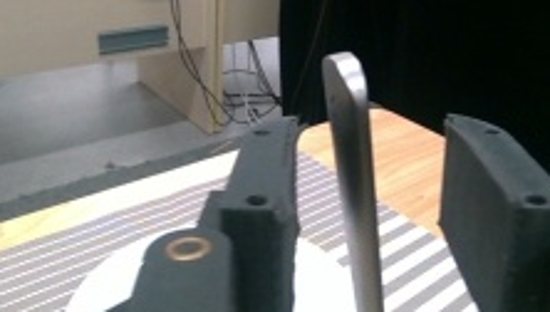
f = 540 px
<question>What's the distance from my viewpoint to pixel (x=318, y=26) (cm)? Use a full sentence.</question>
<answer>The range from the camera to pixel (x=318, y=26) is 152.8 cm.</answer>
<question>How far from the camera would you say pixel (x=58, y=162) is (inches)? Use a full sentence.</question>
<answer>Relative to the camera, pixel (x=58, y=162) sits at a depth of 65.5 in.</answer>
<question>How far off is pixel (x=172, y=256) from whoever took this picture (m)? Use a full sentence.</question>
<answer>The camera is separated from pixel (x=172, y=256) by 0.071 m.</answer>
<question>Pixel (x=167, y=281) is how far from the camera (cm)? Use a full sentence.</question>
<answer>Pixel (x=167, y=281) lies at roughly 6.6 cm from the camera.</answer>
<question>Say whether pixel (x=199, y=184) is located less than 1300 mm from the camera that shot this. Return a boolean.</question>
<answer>True</answer>
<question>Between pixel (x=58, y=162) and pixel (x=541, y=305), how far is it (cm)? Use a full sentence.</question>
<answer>Measured point to point, pixel (x=541, y=305) and pixel (x=58, y=162) are 172.7 cm apart.</answer>
